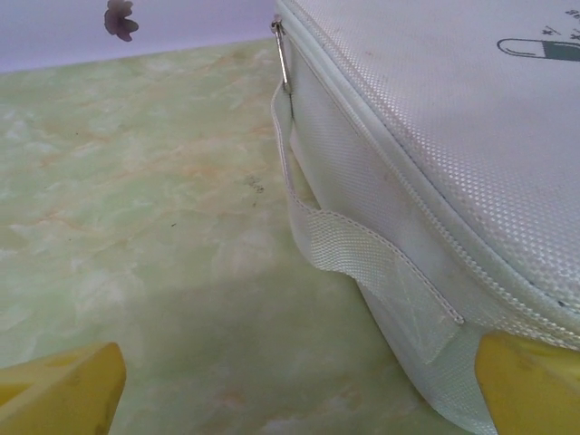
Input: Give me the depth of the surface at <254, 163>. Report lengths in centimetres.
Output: 24.4 centimetres
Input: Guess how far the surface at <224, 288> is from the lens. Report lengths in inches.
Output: 7.0 inches
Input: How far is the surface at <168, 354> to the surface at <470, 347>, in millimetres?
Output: 122 millimetres
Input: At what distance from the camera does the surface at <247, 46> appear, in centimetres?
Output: 37.2 centimetres
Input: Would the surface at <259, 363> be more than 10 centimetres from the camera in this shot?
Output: yes
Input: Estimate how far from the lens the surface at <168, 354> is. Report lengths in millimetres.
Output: 156 millimetres
